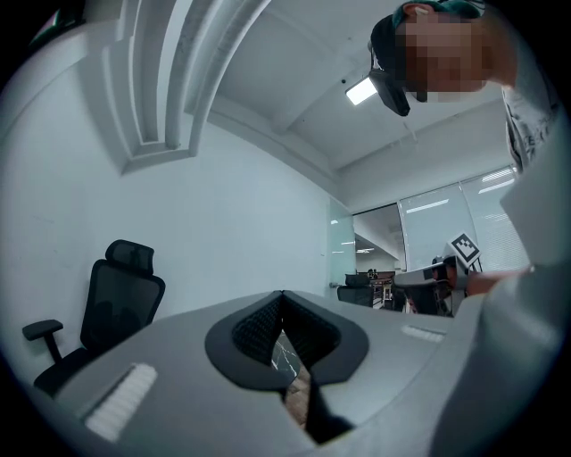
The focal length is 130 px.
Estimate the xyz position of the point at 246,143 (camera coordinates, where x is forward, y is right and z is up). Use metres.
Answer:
(1.417, -0.441, 0.997)

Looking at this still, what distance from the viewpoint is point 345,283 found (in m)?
1.485

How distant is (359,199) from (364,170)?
0.722 meters

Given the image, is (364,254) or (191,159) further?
(364,254)

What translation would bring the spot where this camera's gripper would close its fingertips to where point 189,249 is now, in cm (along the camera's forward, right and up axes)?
(79.0, -72.8, -11.9)

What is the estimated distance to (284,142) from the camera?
2.037 metres

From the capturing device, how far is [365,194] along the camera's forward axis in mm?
2472

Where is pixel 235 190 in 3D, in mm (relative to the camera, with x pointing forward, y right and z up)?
(1234, -462, 353)

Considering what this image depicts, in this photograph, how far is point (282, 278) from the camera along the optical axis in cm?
135.3

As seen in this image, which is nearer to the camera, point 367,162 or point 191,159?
point 191,159

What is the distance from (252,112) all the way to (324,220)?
6.797 ft

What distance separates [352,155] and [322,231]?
79.12 inches

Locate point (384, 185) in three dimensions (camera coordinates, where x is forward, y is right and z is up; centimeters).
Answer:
(219.1, 193.8, 81.1)

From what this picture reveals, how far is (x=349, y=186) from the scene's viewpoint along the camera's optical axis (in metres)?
2.795

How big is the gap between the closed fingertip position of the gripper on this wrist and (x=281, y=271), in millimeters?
1318

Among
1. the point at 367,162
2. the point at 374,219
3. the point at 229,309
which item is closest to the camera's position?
the point at 229,309

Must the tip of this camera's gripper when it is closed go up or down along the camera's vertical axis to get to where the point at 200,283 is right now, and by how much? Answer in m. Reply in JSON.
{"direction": "down", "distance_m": 0.380}

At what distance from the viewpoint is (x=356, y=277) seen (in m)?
1.454

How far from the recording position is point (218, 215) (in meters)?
1.088

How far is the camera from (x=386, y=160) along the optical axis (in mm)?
2202

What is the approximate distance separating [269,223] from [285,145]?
1.496 m

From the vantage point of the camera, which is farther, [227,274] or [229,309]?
[227,274]

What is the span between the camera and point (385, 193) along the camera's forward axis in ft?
7.020

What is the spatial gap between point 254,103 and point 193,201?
187.2 cm

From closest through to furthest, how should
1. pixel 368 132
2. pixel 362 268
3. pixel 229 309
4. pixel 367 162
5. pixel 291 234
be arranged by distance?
1. pixel 229 309
2. pixel 291 234
3. pixel 368 132
4. pixel 367 162
5. pixel 362 268

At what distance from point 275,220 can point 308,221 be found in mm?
532

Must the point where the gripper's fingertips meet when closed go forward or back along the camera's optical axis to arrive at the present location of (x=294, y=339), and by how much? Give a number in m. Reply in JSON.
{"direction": "back", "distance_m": 0.022}
